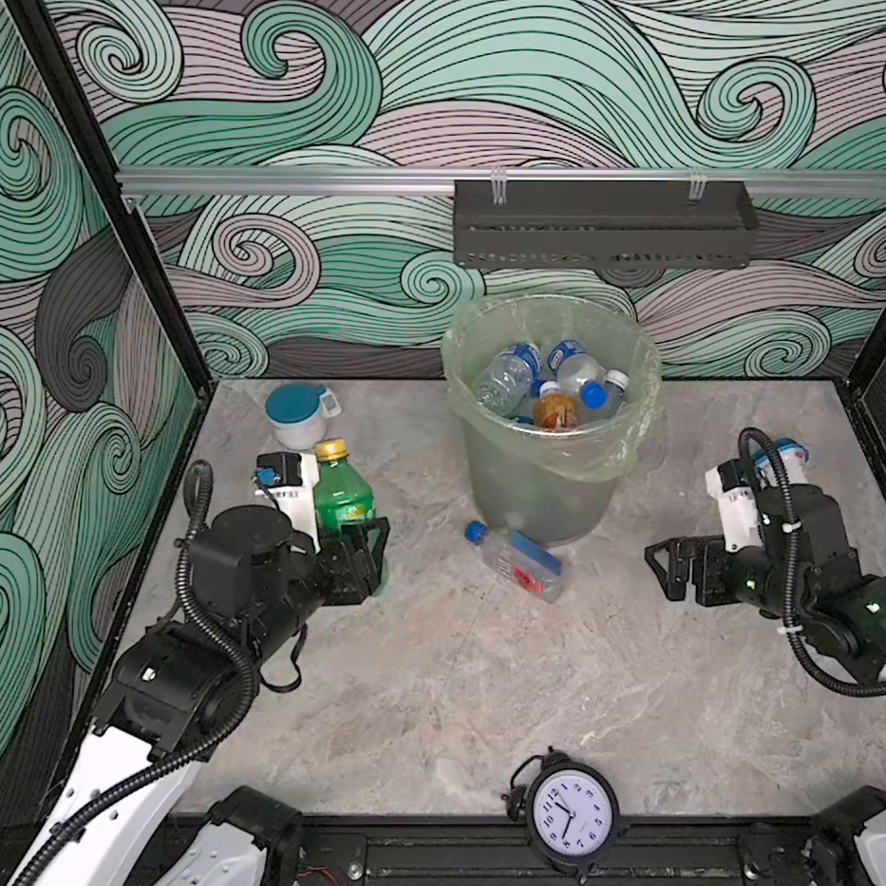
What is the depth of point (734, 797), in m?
0.802
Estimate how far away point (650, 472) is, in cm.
111.2
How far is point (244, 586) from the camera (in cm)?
49.0
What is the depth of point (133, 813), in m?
0.427
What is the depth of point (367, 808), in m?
0.795
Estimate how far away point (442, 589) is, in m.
0.975
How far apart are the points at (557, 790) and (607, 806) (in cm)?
5.7
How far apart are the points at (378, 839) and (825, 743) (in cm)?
54.5
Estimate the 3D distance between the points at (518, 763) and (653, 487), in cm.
46.3
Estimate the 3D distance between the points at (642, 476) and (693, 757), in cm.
41.8
